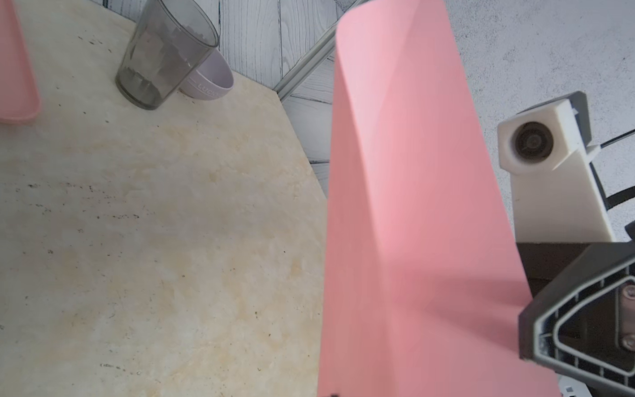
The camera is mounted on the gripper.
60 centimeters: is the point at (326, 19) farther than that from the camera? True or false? true
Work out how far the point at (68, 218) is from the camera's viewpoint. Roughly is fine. Estimated at 31 centimeters.
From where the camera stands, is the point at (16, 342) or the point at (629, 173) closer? It's the point at (16, 342).
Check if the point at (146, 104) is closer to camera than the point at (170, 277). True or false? false
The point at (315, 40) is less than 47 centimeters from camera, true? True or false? false
